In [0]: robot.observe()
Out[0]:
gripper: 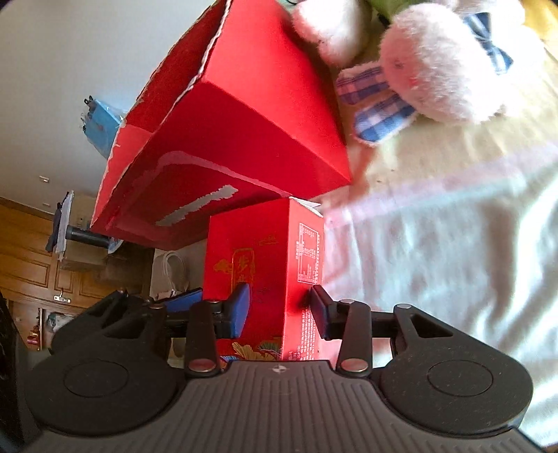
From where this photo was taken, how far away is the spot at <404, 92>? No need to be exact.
5 inches.

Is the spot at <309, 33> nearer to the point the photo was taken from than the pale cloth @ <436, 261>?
No.

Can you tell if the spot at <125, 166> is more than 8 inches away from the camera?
Yes.

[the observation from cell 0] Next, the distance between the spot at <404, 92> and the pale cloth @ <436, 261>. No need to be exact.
4 inches.

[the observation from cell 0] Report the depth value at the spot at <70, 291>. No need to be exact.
72 inches.

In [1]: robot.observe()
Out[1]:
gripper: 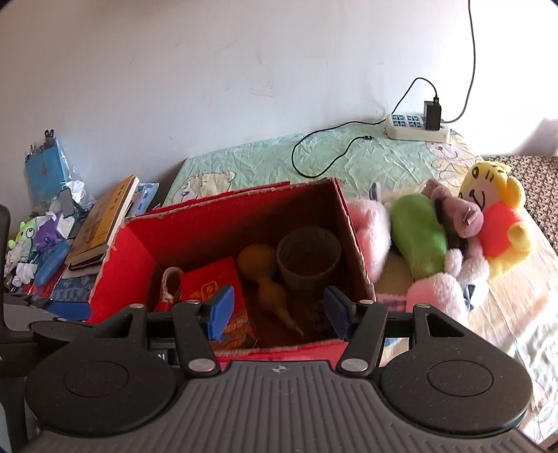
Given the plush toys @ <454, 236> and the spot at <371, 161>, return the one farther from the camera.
The spot at <371, 161>.

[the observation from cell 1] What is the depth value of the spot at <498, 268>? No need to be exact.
10 inches.

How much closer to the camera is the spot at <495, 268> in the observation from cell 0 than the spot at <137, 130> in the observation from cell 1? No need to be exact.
21 inches.

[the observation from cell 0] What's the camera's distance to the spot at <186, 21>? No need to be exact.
20 inches.

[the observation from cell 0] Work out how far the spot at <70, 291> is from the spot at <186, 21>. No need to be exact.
99 inches.

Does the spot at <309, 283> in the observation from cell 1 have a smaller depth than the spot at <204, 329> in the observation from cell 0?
No.

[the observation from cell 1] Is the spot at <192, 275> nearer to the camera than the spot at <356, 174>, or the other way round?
The spot at <192, 275>.

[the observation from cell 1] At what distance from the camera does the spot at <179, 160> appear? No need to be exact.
28 inches.

